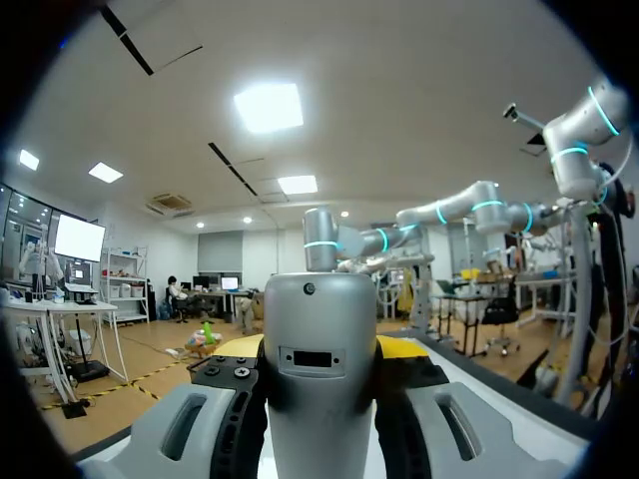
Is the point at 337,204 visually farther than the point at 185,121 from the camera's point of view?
Yes

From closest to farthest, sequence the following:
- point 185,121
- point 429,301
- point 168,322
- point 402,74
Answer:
point 402,74 → point 185,121 → point 429,301 → point 168,322

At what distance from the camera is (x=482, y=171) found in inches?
109.14

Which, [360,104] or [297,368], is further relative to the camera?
[360,104]

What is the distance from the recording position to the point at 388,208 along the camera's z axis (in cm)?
450.3

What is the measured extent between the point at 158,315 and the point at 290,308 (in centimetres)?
570.4

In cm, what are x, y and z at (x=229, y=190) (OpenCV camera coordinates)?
(-169.5, -101.1, 340.2)

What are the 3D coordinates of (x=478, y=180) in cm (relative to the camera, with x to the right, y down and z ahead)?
(292.5, -126.8, 308.5)

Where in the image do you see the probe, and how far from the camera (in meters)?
(319, 409), 0.066 meters

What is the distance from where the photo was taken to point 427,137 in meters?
2.16

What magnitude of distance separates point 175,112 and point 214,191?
201.2cm

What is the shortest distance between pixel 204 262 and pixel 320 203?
3.69m

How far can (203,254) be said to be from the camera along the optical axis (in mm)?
5265

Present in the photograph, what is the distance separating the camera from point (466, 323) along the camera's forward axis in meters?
1.73

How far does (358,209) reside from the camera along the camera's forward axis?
4.56 m

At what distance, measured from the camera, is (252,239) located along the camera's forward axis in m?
5.25

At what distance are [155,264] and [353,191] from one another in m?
4.92

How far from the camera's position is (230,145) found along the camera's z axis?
2.20m
